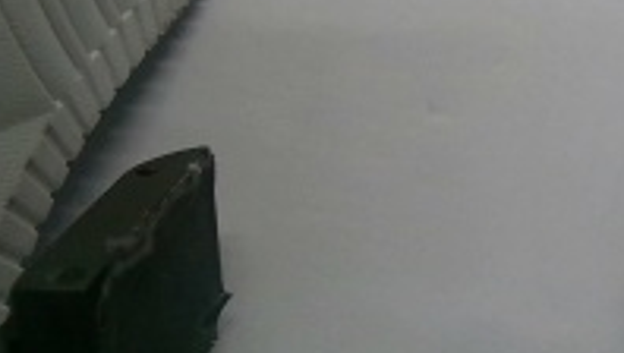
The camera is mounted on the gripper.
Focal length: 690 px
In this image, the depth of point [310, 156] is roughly 12.0 cm.
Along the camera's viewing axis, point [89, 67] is 10.4 cm out.
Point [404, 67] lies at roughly 12.8 cm from the camera.
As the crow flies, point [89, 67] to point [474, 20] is 7.2 cm.
